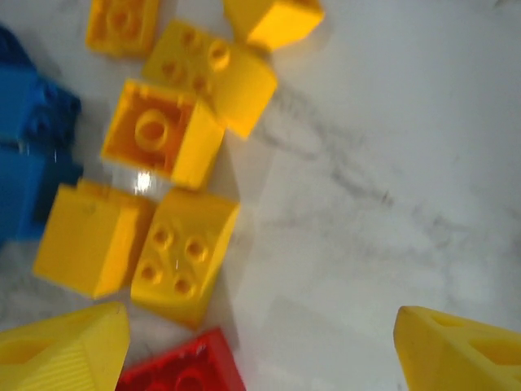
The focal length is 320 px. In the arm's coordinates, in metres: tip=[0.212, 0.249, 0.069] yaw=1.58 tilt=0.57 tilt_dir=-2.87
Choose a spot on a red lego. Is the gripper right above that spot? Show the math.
Red lego: pixel (201, 366)
Going straight down, the gripper lands at: (283, 290)
Offset right in the image ≈ -0.031 m
Offset up in the image ≈ -0.028 m
Image right, in the arm's axes = (cos(yaw), sin(yaw)) = (cos(1.58), sin(1.58)) = (-0.009, 1.000)
Image up, in the arm's axes = (-sin(yaw), cos(yaw)) = (-1.000, -0.009)
Move = offset right × image right + offset up × image up = -0.031 × (-0.009, 1.000) + (-0.028) × (-1.000, -0.009) = (0.028, -0.031) m
Goal = tip + move = (0.212, 0.249) + (0.028, -0.031) = (0.240, 0.218) m
Length of the move = √(0.028² + (-0.031)²) = 0.042 m
Lined up (within 0.02 m)? 0.042 ≥ 0.02, so no
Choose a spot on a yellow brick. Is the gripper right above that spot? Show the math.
Yellow brick: pixel (185, 246)
Going straight down, the gripper lands at: (283, 290)
Offset right in the image ≈ -0.039 m
Offset up in the image ≈ 0.020 m
Image right, in the arm's axes = (cos(yaw), sin(yaw)) = (cos(1.58), sin(1.58)) = (-0.009, 1.000)
Image up, in the arm's axes = (-sin(yaw), cos(yaw)) = (-1.000, -0.009)
Move = offset right × image right + offset up × image up = -0.039 × (-0.009, 1.000) + 0.020 × (-1.000, -0.009) = (-0.020, -0.039) m
Goal = tip + move = (0.212, 0.249) + (-0.020, -0.039) = (0.192, 0.210) m
Length of the move = √((-0.020)² + (-0.039)²) = 0.044 m
Lined up (within 0.02 m)? 0.044 ≥ 0.02, so no
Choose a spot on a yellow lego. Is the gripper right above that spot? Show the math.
Yellow lego: pixel (190, 60)
Going straight down, the gripper lands at: (283, 290)
Offset right in the image ≈ -0.038 m
Offset up in the image ≈ 0.101 m
Image right, in the arm's axes = (cos(yaw), sin(yaw)) = (cos(1.58), sin(1.58)) = (-0.009, 1.000)
Image up, in the arm's axes = (-sin(yaw), cos(yaw)) = (-1.000, -0.009)
Move = offset right × image right + offset up × image up = -0.038 × (-0.009, 1.000) + 0.101 × (-1.000, -0.009) = (-0.101, -0.039) m
Goal = tip + move = (0.212, 0.249) + (-0.101, -0.039) = (0.111, 0.210) m
Length of the move = √((-0.101)² + (-0.039)²) = 0.108 m
Lined up (within 0.02 m)? 0.108 ≥ 0.02, so no
